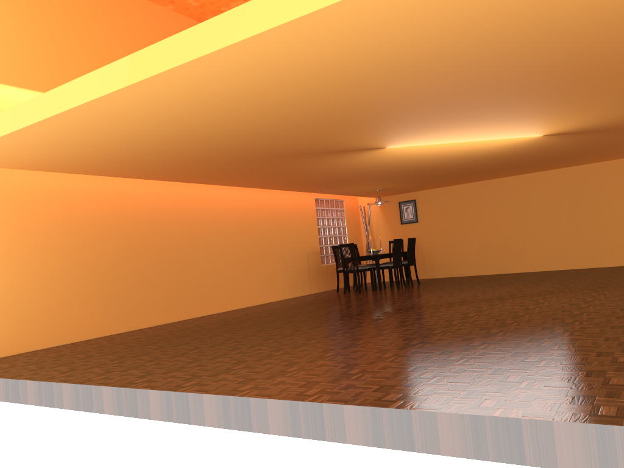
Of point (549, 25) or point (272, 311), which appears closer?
point (549, 25)

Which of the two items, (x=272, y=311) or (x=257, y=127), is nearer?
(x=257, y=127)

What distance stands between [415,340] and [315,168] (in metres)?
3.32

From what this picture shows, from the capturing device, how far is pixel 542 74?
12.0 ft

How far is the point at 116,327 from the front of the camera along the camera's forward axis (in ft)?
20.1

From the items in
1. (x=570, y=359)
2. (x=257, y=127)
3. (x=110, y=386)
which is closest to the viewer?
(x=570, y=359)

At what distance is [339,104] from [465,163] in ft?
13.3

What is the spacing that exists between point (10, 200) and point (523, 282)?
637 cm

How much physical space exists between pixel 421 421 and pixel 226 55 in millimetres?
1974

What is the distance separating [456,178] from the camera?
9127 mm

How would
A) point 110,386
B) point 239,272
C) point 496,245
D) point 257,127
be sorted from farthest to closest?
point 496,245 > point 239,272 > point 257,127 > point 110,386

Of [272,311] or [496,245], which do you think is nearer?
[272,311]

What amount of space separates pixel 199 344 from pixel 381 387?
2423 mm

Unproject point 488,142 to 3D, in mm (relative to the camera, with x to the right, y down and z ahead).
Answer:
(1957, -1017, 5994)

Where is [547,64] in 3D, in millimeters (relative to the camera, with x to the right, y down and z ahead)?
(1498, -1080, 3437)

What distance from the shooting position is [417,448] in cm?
214

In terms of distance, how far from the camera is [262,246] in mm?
8485

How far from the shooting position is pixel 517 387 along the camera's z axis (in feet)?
7.59

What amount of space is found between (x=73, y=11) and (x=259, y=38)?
457 centimetres

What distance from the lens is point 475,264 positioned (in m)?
9.99

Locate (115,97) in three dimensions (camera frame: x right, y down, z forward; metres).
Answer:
(-1.18, -0.82, 3.25)

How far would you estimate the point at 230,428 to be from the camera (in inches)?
106

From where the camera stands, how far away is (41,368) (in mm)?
4136
